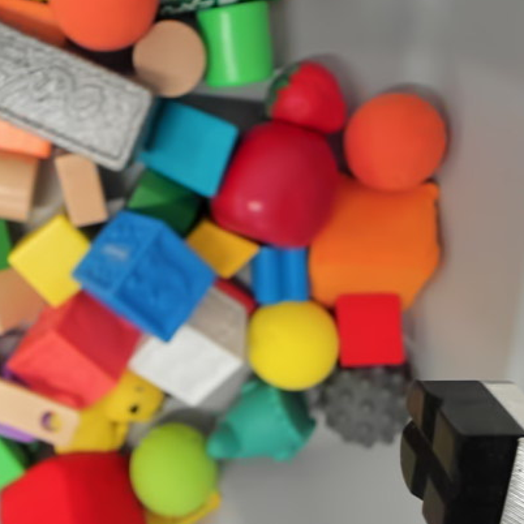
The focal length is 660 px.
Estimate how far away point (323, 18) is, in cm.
42.7
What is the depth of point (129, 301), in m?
0.371
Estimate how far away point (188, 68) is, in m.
0.383
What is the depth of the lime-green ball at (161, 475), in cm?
44.8
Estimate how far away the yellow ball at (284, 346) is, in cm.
42.8
